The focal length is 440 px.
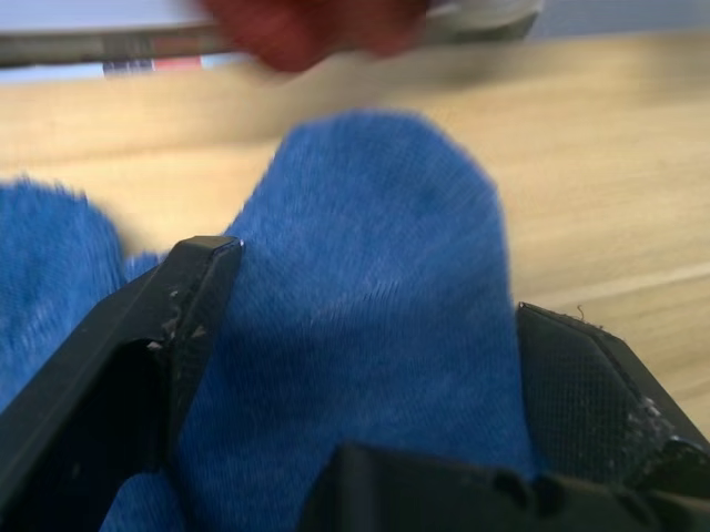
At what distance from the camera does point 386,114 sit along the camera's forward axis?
0.371ft

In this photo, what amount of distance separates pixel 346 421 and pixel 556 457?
0.136ft

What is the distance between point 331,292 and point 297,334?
0.012 meters

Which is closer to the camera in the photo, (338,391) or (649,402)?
(649,402)

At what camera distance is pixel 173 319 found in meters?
0.065

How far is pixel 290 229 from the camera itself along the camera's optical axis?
10.3 centimetres

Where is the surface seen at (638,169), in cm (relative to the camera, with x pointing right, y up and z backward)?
(9.2, 3.0, -13.9)

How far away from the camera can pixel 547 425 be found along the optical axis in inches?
3.40

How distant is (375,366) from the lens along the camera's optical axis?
96 millimetres

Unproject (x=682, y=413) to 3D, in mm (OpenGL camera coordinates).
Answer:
(49, -22, -64)

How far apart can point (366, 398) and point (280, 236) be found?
0.041 m

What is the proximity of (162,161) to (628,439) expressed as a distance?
126mm

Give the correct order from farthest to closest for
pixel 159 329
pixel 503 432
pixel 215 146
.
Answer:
pixel 215 146
pixel 503 432
pixel 159 329

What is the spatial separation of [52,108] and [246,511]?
0.121 m

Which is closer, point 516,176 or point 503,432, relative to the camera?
point 503,432

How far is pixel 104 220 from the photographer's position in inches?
4.24

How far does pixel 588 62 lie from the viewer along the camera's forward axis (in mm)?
153

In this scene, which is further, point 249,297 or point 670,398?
point 249,297

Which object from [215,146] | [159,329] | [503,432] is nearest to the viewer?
[159,329]

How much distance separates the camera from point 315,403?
0.093 metres

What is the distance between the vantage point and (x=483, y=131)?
0.137 m

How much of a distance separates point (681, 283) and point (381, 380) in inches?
3.82

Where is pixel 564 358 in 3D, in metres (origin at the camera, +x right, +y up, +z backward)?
(0.041, -0.018, -0.084)
